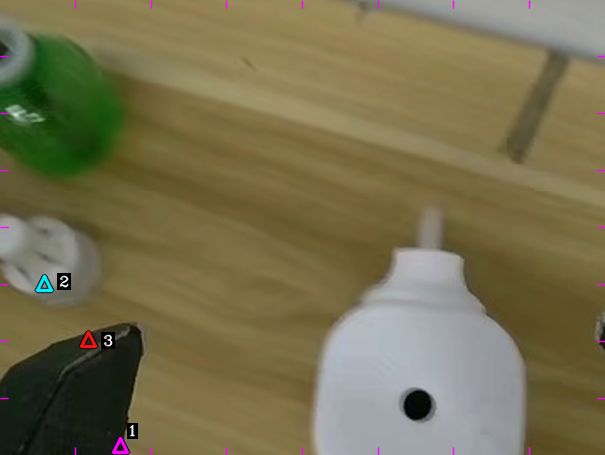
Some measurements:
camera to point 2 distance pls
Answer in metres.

The camera is 0.218 m from point 2.

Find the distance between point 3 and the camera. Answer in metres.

Approximately 0.091 m.

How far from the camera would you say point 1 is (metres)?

Maybe 0.093 m.

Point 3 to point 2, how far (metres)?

About 0.138 m.

